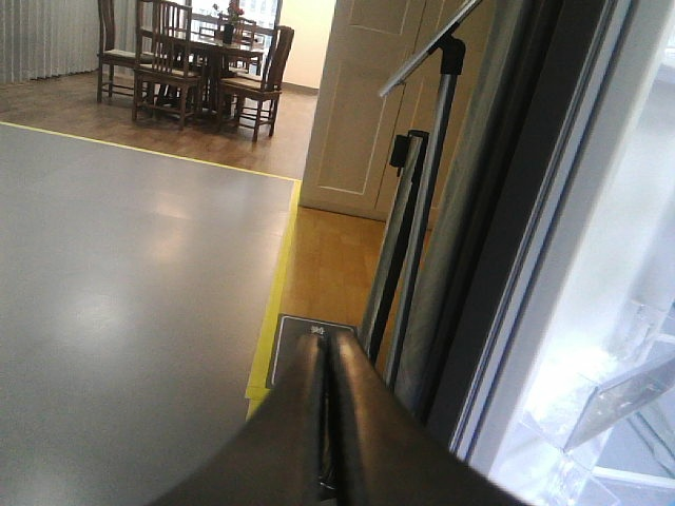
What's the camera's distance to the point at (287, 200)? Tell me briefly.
From the lens, the point at (287, 200) is about 3.14m away.

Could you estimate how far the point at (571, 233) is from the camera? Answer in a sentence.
Relative to the camera, the point at (571, 233) sits at a depth of 0.43m.

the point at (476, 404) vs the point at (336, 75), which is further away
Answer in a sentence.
Looking at the point at (476, 404) and the point at (336, 75), the one further back is the point at (336, 75).

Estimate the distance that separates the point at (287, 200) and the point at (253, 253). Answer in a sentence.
Measured in 3D, the distance from the point at (287, 200) to the point at (253, 253) is 0.82m.

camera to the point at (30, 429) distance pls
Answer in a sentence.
In camera coordinates, the point at (30, 429) has a depth of 1.28m.

